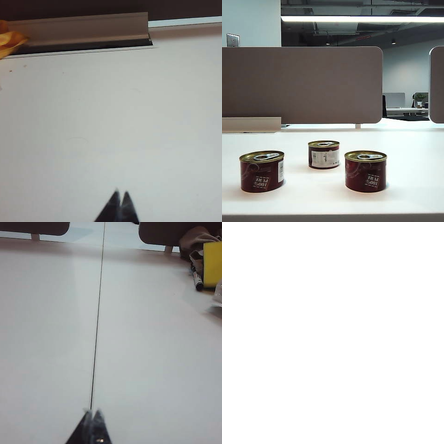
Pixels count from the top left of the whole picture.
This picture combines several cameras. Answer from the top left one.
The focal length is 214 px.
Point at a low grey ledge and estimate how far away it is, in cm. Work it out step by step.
Position in the image: (81, 28)
Endpoints: (28, 37), (148, 28)
Size in pixels = sqrt((148 - 28)^2 + (37 - 28)^2) = 120 px
Real size ≈ 32.0 cm
Depth = focal length * real size / size in pixels = 214 * 32.0 / 120 = 57.1 cm
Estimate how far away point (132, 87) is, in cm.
38.1
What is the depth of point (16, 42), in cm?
54.6
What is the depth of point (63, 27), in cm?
56.7
